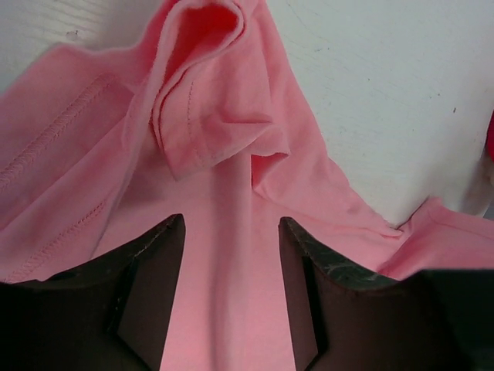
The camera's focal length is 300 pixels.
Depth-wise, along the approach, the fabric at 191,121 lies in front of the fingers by 3.9cm.
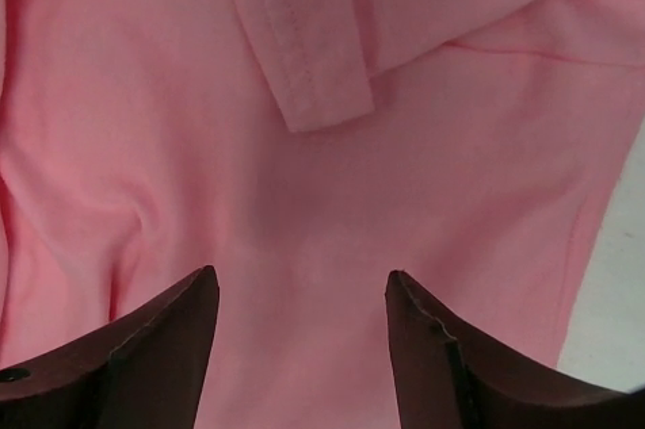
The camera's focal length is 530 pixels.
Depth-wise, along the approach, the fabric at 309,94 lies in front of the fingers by 5.7cm.
